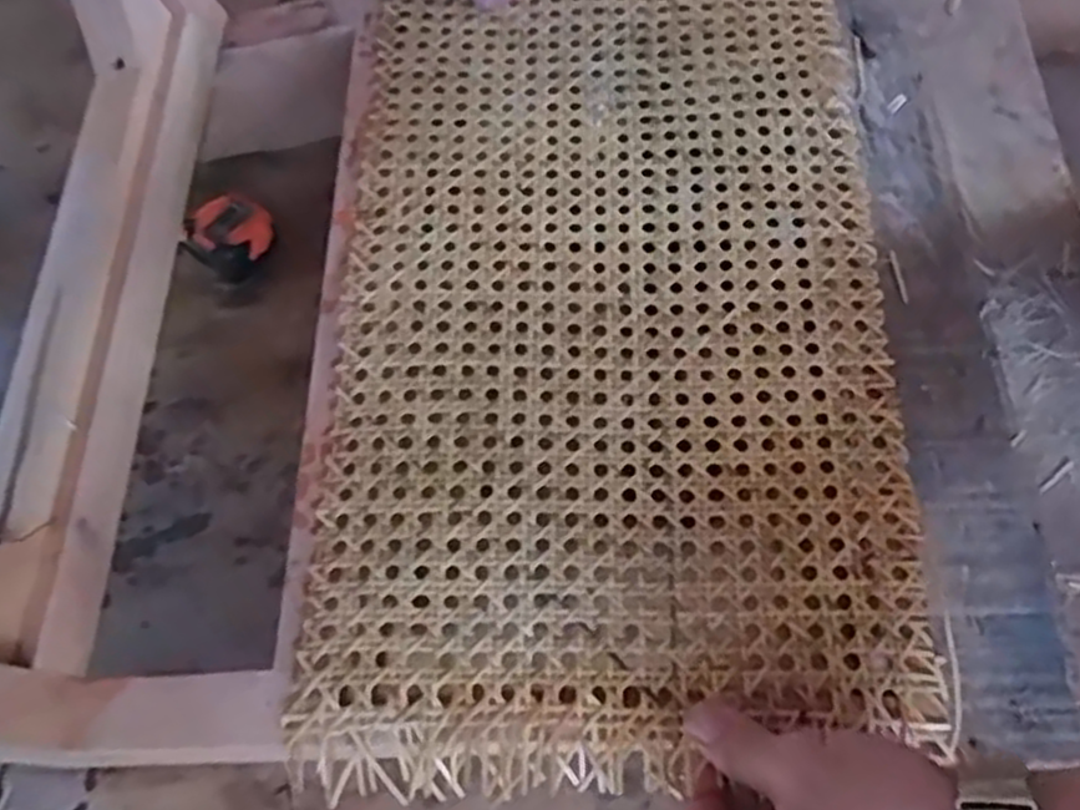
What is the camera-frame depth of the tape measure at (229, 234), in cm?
66.2
